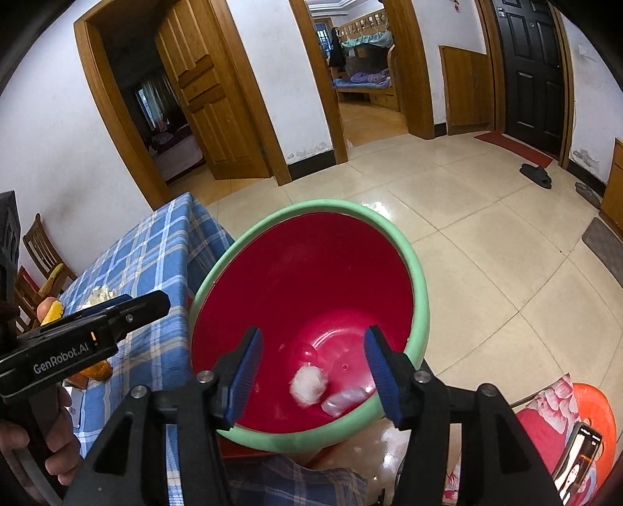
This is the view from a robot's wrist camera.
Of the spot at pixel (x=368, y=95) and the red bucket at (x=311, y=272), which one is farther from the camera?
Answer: The spot at pixel (x=368, y=95) is the farther one.
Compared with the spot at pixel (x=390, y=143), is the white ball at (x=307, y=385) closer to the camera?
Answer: Yes.
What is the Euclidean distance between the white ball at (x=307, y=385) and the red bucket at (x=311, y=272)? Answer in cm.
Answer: It's about 16.9 centimeters.
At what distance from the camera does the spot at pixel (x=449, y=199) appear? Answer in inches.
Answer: Looks like 41.8 inches.
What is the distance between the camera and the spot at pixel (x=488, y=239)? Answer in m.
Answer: 0.823 meters, roughly.
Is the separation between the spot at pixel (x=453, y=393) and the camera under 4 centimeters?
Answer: No.
